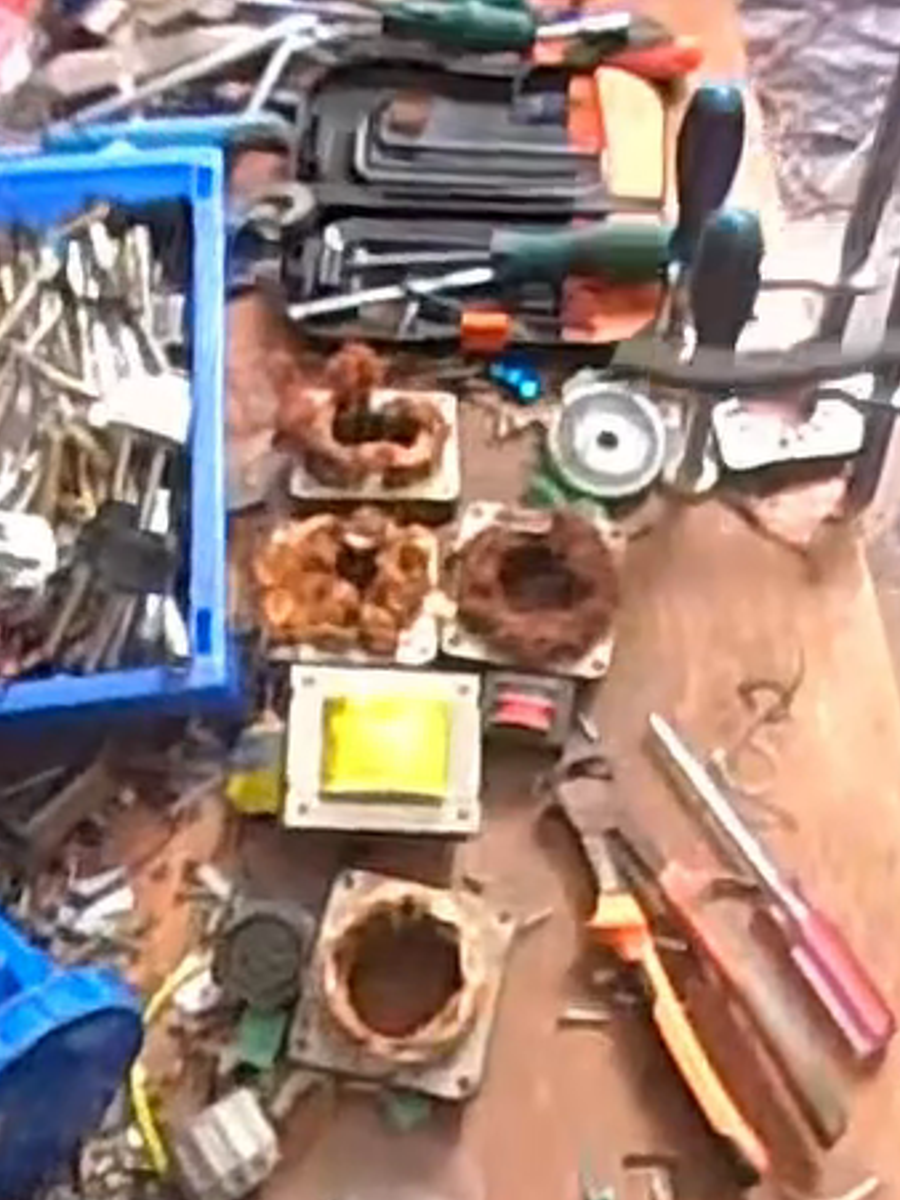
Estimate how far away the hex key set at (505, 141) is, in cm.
101.2
